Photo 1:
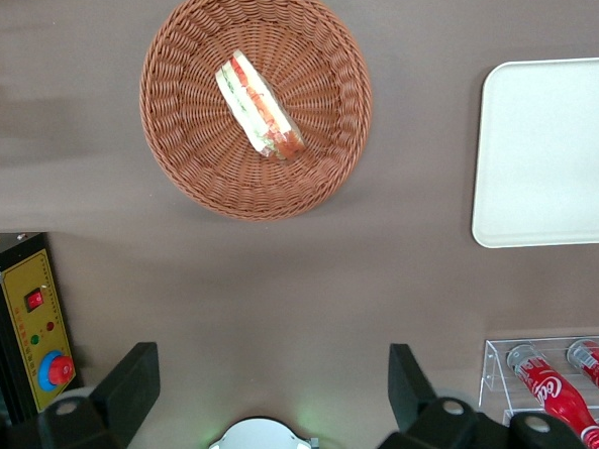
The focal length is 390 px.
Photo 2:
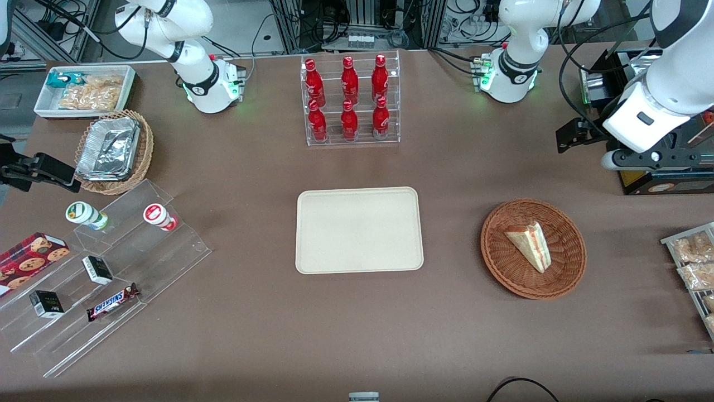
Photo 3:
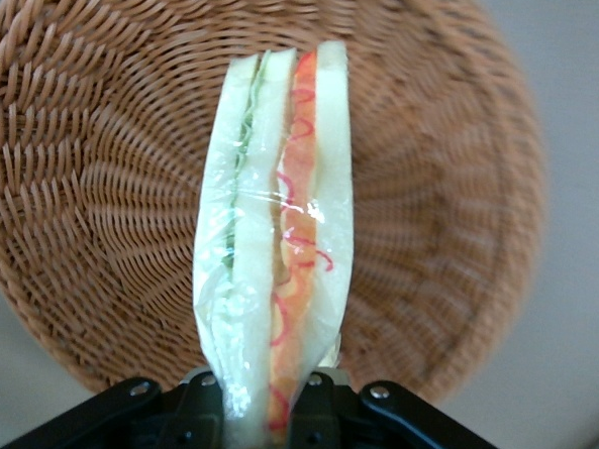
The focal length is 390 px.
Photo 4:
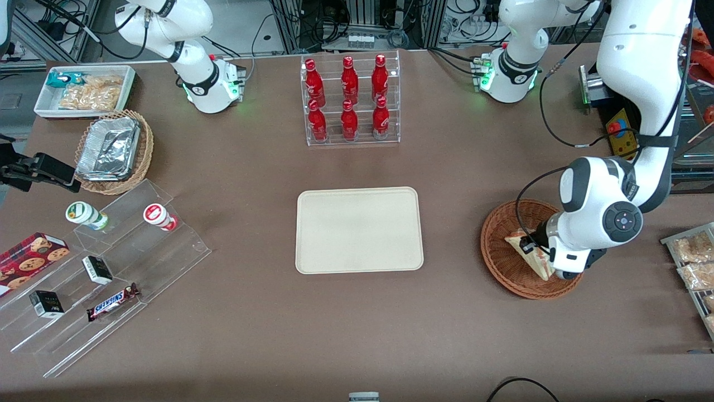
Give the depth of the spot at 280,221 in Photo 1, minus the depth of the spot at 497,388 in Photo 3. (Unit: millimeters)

313

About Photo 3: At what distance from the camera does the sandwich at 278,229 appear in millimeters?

126

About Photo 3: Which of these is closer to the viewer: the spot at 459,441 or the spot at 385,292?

spot at 459,441

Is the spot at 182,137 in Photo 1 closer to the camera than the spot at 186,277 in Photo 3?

nope

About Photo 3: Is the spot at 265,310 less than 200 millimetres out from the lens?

yep

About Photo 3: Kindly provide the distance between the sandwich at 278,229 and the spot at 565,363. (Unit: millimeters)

258

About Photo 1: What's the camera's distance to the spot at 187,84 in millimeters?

528

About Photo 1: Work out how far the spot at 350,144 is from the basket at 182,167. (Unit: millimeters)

228

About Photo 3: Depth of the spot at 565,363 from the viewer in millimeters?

269

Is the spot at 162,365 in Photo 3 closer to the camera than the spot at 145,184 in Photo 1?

yep

